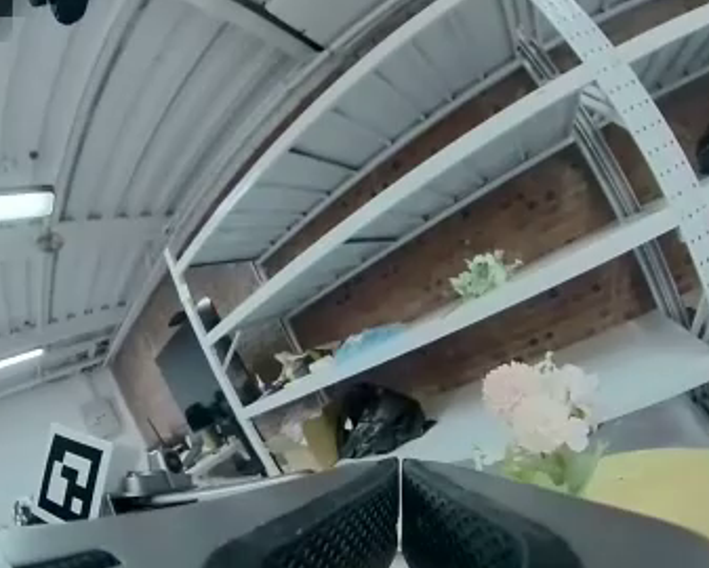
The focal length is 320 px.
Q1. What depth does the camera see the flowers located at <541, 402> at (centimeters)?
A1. About 21.6 cm.

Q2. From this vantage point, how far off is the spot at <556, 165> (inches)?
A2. About 47.1 in.

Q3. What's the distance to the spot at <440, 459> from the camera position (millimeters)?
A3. About 942 mm.

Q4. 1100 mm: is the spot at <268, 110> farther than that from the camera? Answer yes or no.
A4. Yes.

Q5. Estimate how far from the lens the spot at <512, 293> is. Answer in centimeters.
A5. About 78.7 cm.

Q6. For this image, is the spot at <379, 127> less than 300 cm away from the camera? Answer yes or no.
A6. Yes.

